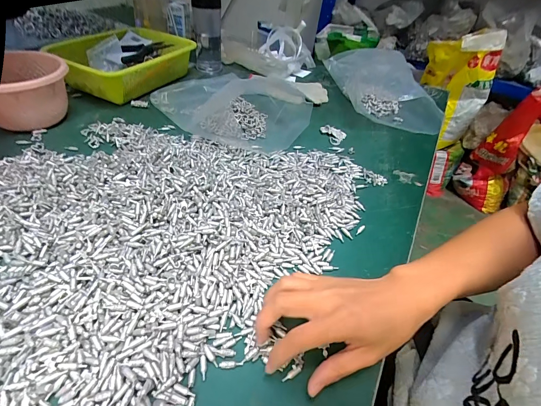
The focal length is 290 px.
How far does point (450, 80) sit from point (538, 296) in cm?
151.5

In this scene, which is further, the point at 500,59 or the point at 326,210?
the point at 500,59

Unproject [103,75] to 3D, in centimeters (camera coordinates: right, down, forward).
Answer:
(-29.4, -22.4, 50.3)

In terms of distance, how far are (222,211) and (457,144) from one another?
168.0 centimetres

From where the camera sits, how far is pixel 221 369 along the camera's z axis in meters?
0.243

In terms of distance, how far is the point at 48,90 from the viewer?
17.86 inches

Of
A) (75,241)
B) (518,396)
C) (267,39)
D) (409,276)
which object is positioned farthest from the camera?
(267,39)

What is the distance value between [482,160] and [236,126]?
1.520 meters

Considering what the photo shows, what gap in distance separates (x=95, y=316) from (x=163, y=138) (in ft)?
1.047

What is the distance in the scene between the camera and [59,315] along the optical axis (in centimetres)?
24.9

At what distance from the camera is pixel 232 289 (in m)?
0.287

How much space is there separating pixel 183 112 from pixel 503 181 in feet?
5.665

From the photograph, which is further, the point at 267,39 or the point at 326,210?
the point at 267,39

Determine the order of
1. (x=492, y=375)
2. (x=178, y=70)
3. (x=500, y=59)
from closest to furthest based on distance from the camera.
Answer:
(x=492, y=375)
(x=178, y=70)
(x=500, y=59)

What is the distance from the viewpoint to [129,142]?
1.513ft

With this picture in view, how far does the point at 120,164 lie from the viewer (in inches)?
15.58

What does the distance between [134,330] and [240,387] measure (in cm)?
10.3

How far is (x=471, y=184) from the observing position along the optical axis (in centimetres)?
159.6

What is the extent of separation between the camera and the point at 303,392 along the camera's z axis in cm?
23.6

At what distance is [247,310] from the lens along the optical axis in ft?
0.908

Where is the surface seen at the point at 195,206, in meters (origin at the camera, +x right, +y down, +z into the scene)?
(-0.089, 0.004, 0.343)

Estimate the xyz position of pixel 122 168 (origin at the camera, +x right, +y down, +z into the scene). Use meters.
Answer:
(-0.201, -0.047, 0.390)

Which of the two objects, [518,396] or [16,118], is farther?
[16,118]
